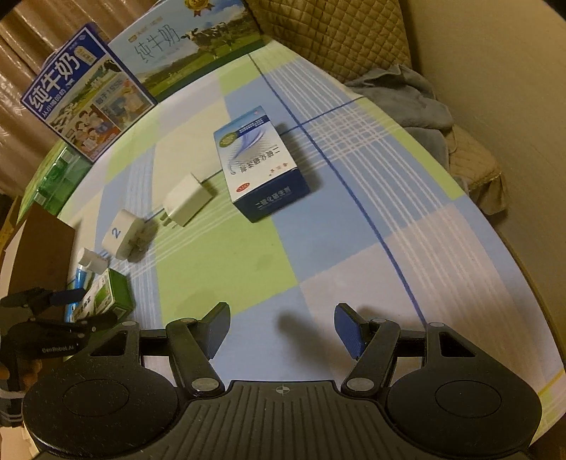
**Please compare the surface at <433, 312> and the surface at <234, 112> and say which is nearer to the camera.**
The closer one is the surface at <433, 312>.

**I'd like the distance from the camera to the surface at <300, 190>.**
Around 9.4 inches.

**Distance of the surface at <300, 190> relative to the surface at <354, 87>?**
That's roughly 22.8 inches.

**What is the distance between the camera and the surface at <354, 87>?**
Roughly 24.8 inches from the viewpoint.

